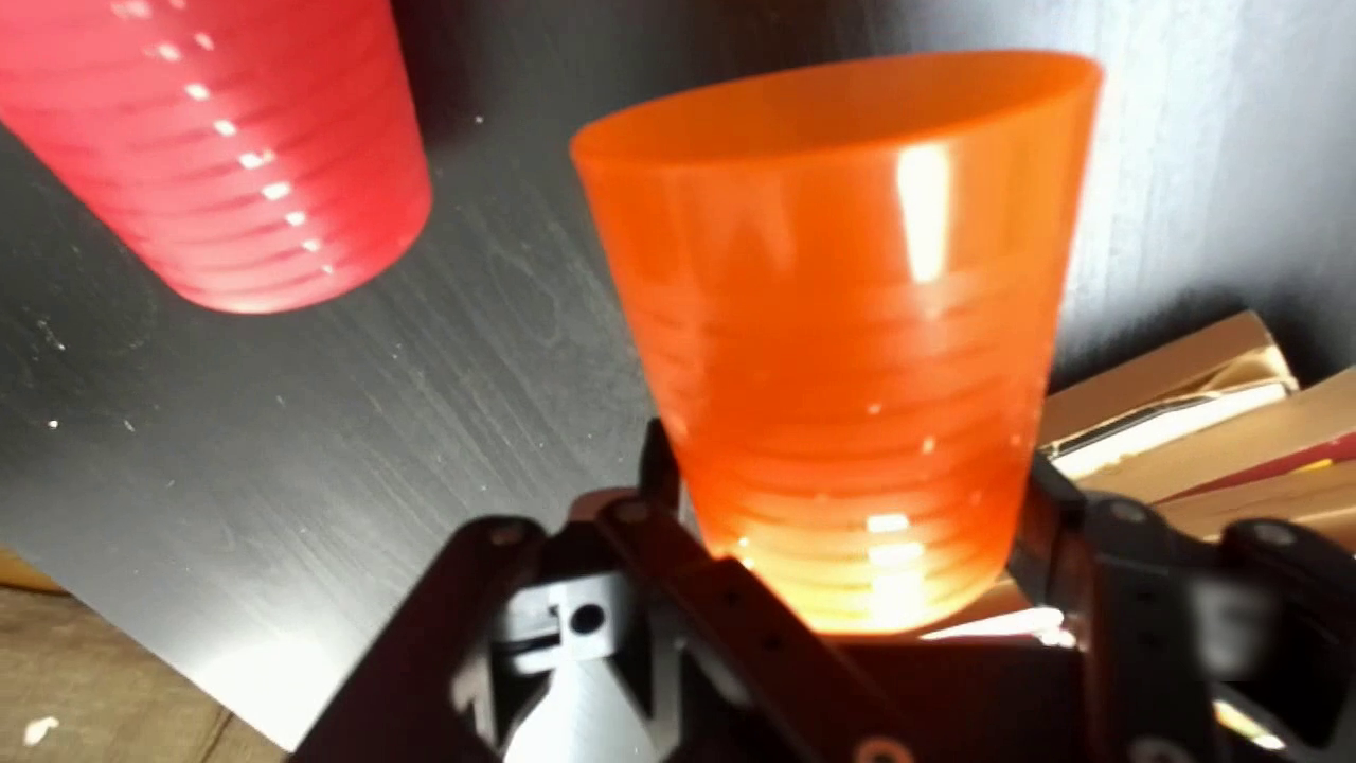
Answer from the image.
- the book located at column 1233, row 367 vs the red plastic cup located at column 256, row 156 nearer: red plastic cup
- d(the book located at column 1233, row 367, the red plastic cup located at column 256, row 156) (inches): 8.6
